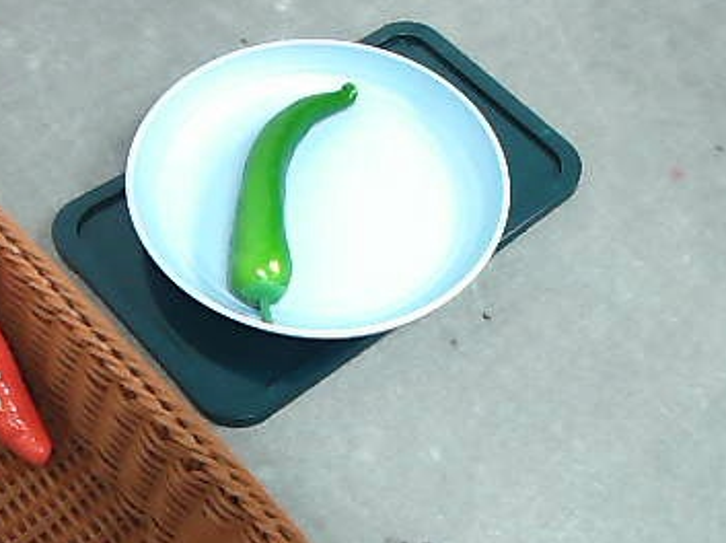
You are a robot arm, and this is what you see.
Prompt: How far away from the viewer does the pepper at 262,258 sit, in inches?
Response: 17.9 inches

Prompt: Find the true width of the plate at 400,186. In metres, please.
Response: 0.197 metres

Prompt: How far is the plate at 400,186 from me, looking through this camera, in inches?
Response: 20.6 inches

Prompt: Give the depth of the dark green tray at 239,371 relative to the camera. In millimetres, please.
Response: 459 millimetres

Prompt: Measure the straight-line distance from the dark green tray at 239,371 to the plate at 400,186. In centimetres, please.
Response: 14.6 centimetres

